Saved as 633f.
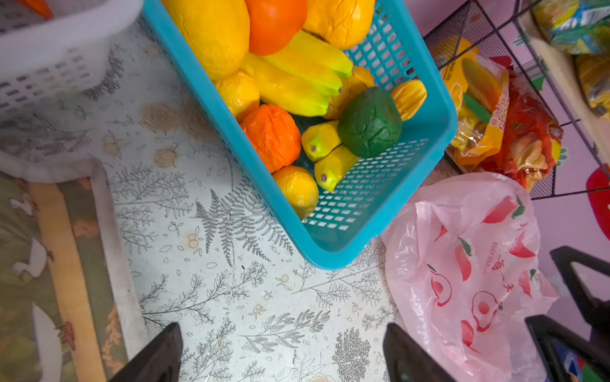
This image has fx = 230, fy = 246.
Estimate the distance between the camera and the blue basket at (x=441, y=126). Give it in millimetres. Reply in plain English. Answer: That's 285 millimetres.
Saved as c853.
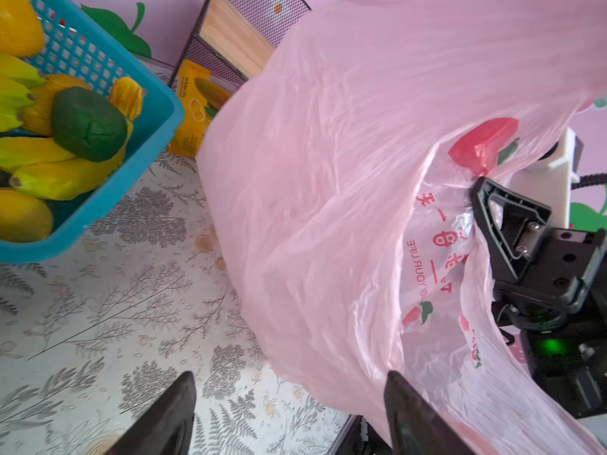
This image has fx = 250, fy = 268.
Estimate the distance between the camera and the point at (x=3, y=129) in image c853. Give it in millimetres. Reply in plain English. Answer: 233 millimetres from the camera.
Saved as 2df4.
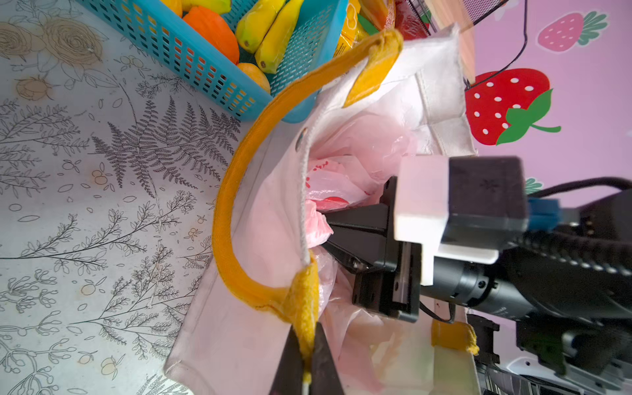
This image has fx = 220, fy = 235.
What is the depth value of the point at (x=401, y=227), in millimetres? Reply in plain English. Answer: Somewhere near 104 millimetres.
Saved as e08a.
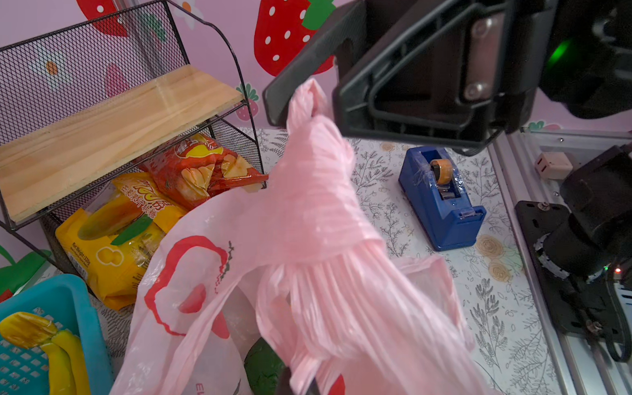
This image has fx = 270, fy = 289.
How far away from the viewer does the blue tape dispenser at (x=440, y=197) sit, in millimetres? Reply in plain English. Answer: The depth is 400 millimetres.
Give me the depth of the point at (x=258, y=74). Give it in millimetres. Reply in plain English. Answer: The depth is 618 millimetres.
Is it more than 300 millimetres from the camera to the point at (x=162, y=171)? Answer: yes
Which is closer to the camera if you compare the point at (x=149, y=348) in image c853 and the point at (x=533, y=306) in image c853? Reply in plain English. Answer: The point at (x=533, y=306) in image c853 is nearer.
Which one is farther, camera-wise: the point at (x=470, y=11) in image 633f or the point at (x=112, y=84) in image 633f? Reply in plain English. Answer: Probably the point at (x=470, y=11) in image 633f.
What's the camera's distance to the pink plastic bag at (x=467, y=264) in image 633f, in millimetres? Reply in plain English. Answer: I'd say 393 millimetres.
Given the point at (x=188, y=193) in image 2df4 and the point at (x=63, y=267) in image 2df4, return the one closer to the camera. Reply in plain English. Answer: The point at (x=63, y=267) in image 2df4 is the nearer one.
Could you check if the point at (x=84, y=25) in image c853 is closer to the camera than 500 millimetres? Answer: yes
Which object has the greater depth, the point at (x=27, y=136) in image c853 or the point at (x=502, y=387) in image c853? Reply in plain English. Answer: I think the point at (x=27, y=136) in image c853.
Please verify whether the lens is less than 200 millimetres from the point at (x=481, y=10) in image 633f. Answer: no
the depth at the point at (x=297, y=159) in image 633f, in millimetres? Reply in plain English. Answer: The camera is 260 millimetres from the point at (x=297, y=159) in image 633f.
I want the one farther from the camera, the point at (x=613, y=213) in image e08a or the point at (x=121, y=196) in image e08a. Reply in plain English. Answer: It would be the point at (x=121, y=196) in image e08a.
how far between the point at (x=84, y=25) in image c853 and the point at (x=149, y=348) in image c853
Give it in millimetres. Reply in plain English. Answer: Somewhere around 352 millimetres.
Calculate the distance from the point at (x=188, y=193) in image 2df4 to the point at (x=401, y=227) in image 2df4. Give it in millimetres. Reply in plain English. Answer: About 237 millimetres.
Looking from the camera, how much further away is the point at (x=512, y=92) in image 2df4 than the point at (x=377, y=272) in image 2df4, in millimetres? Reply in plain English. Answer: My estimate is 383 millimetres.
